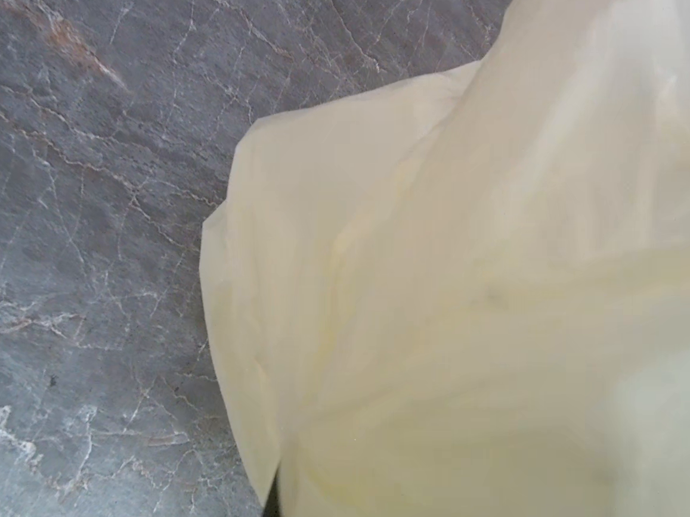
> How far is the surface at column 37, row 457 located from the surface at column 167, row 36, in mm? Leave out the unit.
149
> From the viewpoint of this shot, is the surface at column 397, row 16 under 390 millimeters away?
Yes.
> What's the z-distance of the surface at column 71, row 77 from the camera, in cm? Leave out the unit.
13
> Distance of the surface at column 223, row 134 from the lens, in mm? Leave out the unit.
160
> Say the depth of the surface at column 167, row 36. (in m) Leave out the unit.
0.15
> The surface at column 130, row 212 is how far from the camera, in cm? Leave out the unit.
14
